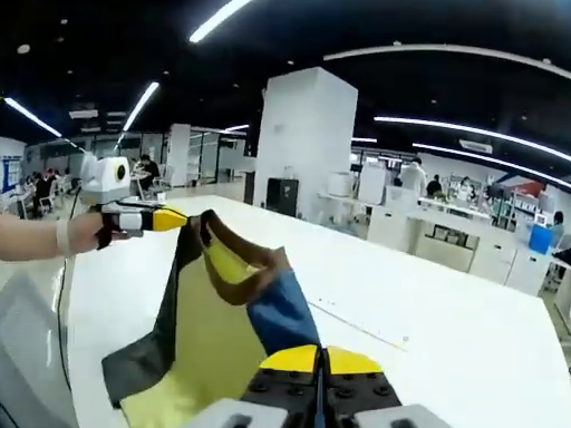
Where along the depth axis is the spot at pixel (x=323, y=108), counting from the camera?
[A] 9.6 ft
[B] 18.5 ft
[A]
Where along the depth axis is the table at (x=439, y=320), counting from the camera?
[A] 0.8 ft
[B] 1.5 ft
[B]
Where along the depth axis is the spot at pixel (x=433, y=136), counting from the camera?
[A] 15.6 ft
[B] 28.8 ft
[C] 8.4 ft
[A]
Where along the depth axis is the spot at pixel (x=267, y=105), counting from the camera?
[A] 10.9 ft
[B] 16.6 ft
[A]
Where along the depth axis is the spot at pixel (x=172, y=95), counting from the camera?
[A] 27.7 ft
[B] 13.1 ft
[B]
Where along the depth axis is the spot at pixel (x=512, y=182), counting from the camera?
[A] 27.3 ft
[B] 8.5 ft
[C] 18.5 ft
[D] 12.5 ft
[D]
